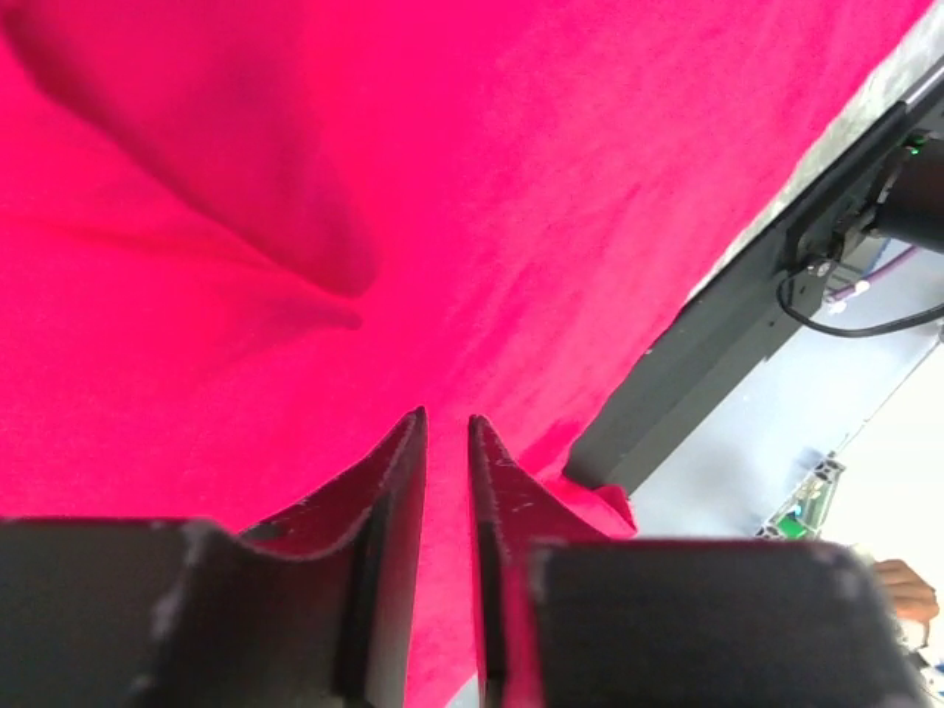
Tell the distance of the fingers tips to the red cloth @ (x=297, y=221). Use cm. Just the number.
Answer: 6.8
